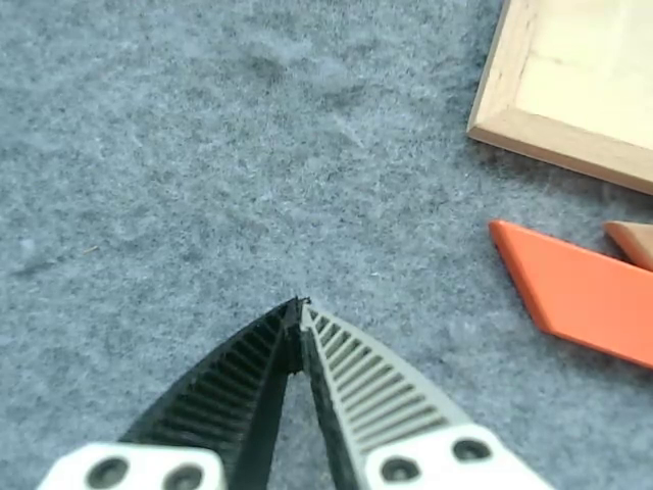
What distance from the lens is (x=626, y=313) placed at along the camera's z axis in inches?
4.94

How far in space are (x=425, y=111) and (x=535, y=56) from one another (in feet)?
0.120

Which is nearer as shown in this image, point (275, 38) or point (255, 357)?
point (255, 357)

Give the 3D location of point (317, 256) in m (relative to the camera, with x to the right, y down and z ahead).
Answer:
(-0.003, 0.003, 0.136)

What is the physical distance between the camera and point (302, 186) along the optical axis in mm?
137

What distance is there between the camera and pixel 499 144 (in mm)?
136

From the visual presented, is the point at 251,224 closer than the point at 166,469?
No

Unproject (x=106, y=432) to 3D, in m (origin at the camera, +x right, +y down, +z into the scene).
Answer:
(-0.063, 0.053, 0.132)

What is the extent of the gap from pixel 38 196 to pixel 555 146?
150 millimetres

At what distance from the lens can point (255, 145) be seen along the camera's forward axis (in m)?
0.138

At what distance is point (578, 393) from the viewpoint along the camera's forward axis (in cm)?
13.4

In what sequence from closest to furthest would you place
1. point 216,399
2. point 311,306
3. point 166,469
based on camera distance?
point 166,469
point 216,399
point 311,306

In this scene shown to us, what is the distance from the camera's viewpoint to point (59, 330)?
134mm

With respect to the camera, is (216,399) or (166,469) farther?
(216,399)

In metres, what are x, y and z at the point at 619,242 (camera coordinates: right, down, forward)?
(0.084, -0.001, 0.133)

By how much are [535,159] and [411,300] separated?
0.185ft

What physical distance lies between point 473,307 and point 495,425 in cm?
3.4

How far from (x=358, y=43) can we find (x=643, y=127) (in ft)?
0.290

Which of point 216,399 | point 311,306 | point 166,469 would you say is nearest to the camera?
point 166,469

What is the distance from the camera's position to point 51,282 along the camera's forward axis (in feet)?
0.442

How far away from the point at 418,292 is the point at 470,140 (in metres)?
0.048

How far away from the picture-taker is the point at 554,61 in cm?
13.9

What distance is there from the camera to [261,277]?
13.5 cm
